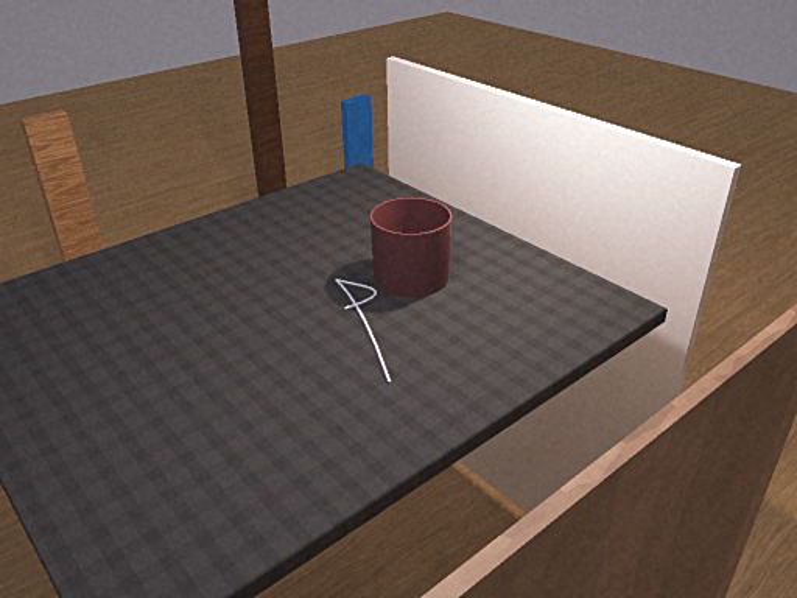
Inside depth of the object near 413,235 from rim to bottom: 0.12 m
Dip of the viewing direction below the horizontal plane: 33 deg
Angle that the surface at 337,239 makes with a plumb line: 90 deg
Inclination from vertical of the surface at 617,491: 0 deg
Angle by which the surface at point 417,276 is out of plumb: 2 deg
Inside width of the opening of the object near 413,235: 0.13 m
